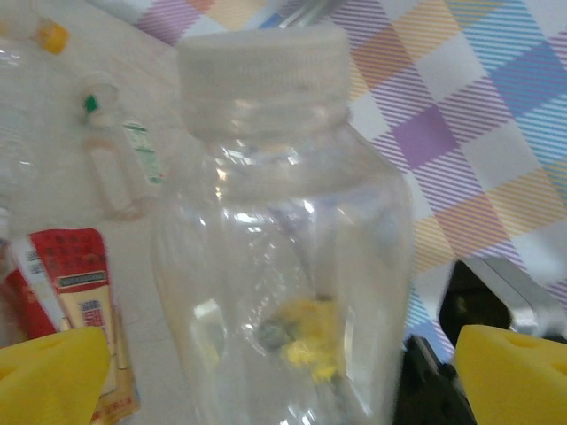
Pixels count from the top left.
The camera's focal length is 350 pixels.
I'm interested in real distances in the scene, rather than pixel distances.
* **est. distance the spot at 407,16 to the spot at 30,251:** 69 cm
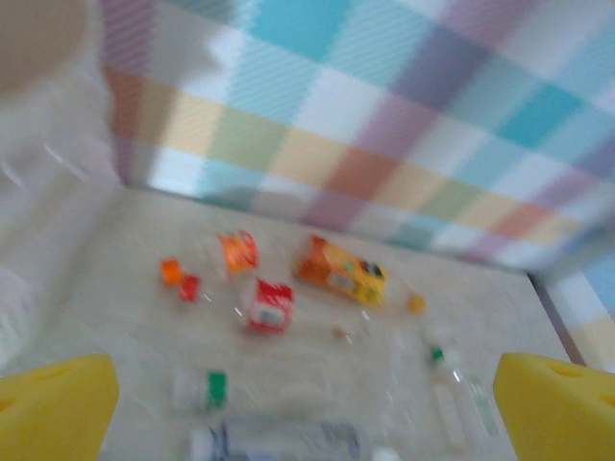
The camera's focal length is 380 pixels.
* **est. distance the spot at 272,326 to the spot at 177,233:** 18 cm
